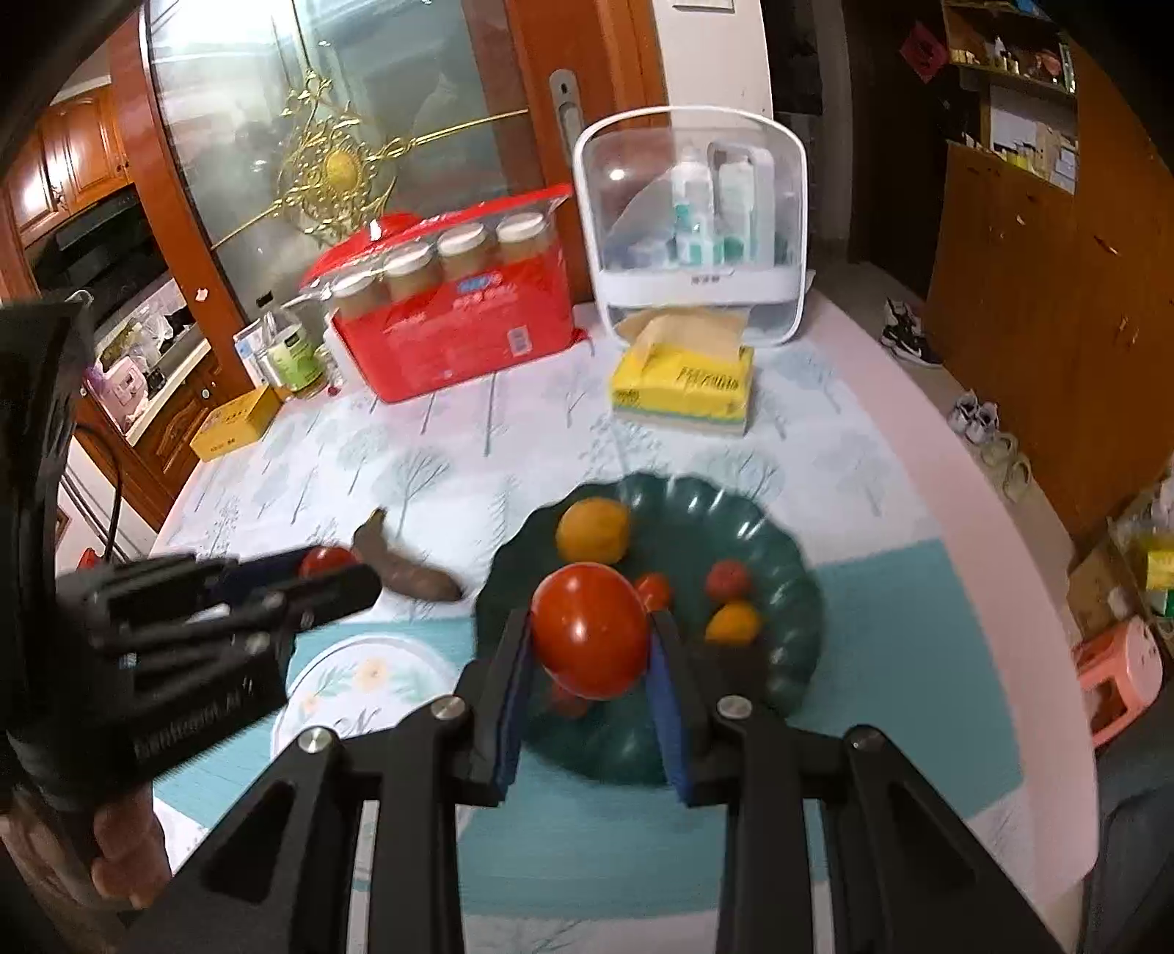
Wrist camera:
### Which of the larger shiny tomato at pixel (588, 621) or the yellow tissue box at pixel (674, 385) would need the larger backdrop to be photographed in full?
The yellow tissue box

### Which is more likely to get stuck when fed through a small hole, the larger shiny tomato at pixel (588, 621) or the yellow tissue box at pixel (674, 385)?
The yellow tissue box

